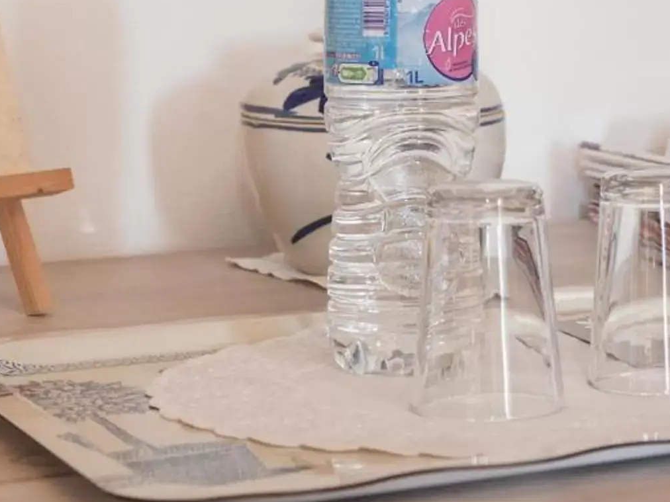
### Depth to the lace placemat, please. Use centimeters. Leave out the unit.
102.1

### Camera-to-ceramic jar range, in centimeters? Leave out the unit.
132.1

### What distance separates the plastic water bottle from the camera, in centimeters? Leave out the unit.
111.6

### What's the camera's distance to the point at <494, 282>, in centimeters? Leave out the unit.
103.3

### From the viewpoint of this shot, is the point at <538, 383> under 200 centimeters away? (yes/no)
yes

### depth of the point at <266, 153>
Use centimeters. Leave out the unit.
133.8

